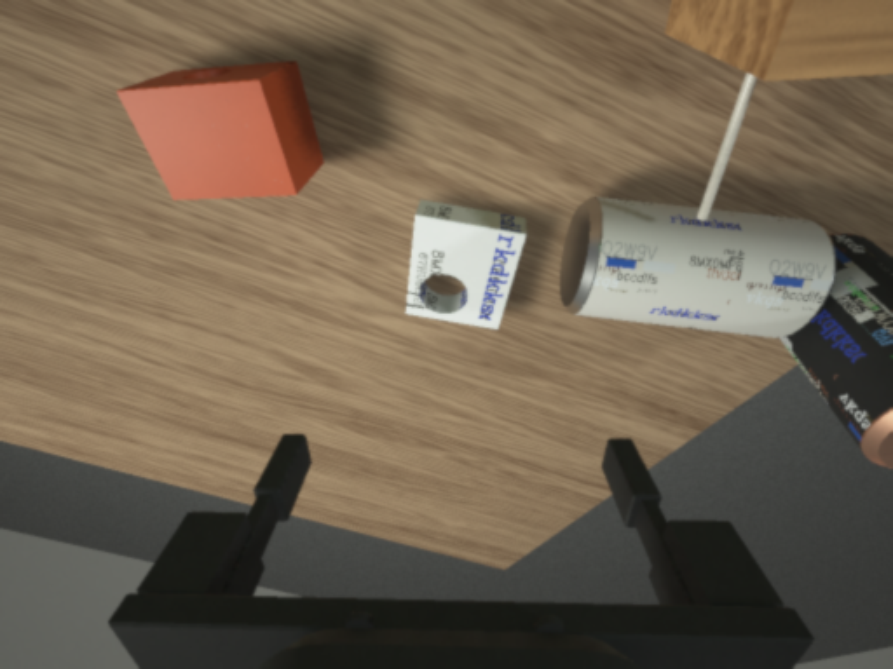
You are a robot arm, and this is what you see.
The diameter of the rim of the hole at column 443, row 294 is 0.033 metres.
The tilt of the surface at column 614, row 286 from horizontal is 7°.
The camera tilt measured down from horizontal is 48°.
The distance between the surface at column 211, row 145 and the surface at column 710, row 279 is 0.253 metres.
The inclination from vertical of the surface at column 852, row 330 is 0°.
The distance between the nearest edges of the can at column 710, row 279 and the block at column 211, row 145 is 0.152 metres.
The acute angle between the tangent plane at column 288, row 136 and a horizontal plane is 90°.
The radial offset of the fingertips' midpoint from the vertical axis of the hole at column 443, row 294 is 0.057 metres.
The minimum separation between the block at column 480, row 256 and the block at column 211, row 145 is 0.061 metres.
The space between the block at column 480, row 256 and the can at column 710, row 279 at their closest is 0.027 metres.
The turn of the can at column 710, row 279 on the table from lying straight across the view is 4°.
